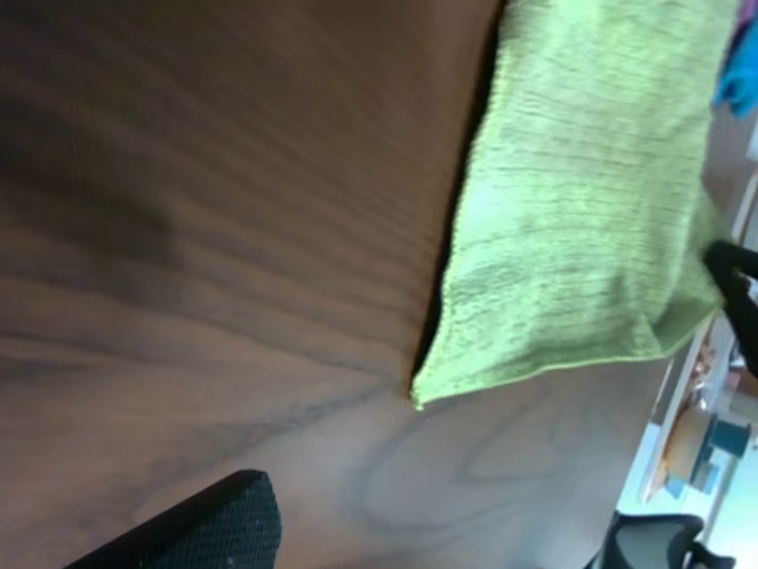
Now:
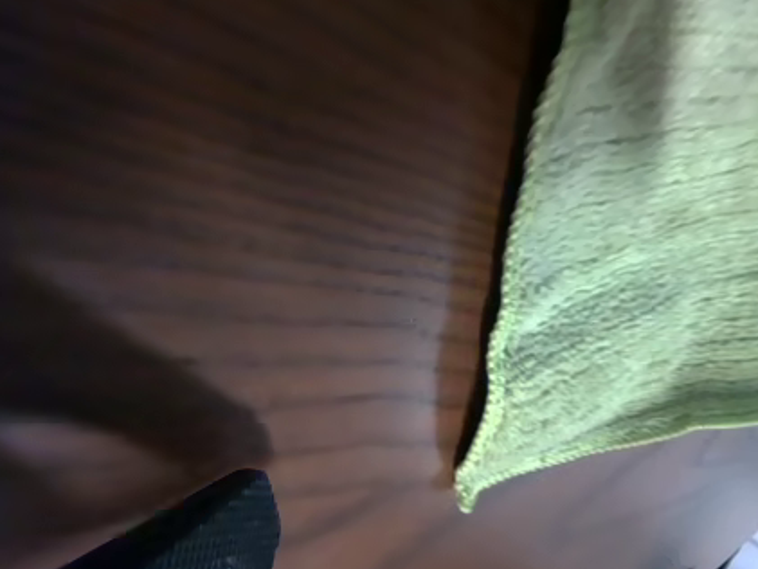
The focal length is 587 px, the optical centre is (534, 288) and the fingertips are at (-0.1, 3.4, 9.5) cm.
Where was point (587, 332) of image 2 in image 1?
[487, 287]
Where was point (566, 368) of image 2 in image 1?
[479, 305]
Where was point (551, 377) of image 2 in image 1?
[473, 308]
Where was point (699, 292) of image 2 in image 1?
[539, 279]
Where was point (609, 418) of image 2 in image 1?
[493, 362]
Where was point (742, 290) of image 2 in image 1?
[564, 280]
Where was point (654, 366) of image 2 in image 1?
[517, 326]
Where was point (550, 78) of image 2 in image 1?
[477, 131]
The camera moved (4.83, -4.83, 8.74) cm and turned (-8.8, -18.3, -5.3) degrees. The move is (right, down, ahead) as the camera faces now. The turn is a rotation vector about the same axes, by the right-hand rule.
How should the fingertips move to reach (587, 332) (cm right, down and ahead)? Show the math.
In image 1: (487, 287)
Lens distortion: small
With the camera's turn undone = (487, 287) rotated by (8.8, 18.3, 5.3) degrees = (683, 199)
Disparity in y = 199 - 332 = -133 px
Pixels from centre = 199 - 288 = -89 px
Depth = (focal length * move down - pixels from centre * move ahead) / disparity = (587 * (-4.83) - (-89) * 8.74) / (-133) = (-2835.21 - (-777.86)) / (-133) = -2057.35 / (-133) = 15.5 cm
Right of the camera = (x - centre x) * depth / focal length = (587 - 534) * 15.5 / 587 = 1.4 cm
Down from the camera = (y - centre y) * depth / focal length = (332 - 288) * 15.5 / 587 = 1.2 cm
Offset = (right, down, depth) - fingertips = (1.4, 1.2, 15.5) - (-0.1, 3.4, 9.5) = (1.5, -2.2, 6.0) cm
If I closed now, would that point be between the fingertips? no
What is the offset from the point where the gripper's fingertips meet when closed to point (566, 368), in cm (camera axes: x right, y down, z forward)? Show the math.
In image 1: (479, 305)
Lens distortion: small
With the camera's turn undone = (479, 305) rotated by (8.8, 18.3, 5.3) degrees = (672, 217)
Disparity in y = 217 - 368 = -151 px
Pixels from centre = 217 - 288 = -71 px
Depth = (focal length * move down - pixels from centre * move ahead) / disparity = (587 * (-4.83) - (-71) * 8.74) / (-151) = (-2835.21 - (-620.54)) / (-151) = -2214.67 / (-151) = 14.7 cm
Right of the camera = (x - centre x) * depth / focal length = (566 - 534) * 14.7 / 587 = 0.8 cm
Down from the camera = (y - centre y) * depth / focal length = (368 - 288) * 14.7 / 587 = 2.0 cm
Offset = (right, down, depth) - fingertips = (0.8, 2.0, 14.7) - (-0.1, 3.4, 9.5) = (0.9, -1.4, 5.2) cm
If I closed now, would that point be between the fingertips? no
